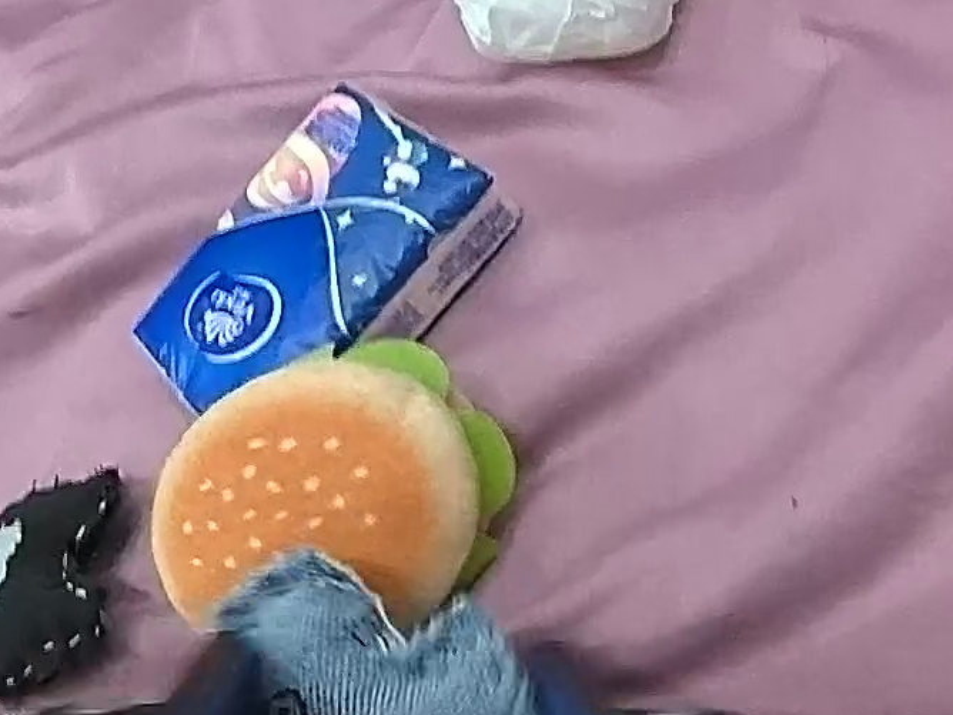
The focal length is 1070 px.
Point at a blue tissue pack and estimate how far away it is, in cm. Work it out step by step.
Pixel: (363, 226)
Edges: (202, 409), (438, 142)
Apparent size = sqrt((438 - 202)^2 + (409 - 142)^2) = 356 px
Real size ≈ 6.9 cm
Distance from the camera = focal length * real size / apparent size = 1070 * 6.9 / 356 = 20.7 cm
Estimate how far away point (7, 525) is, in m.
0.222
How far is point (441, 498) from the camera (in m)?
0.165
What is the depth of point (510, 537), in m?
0.177
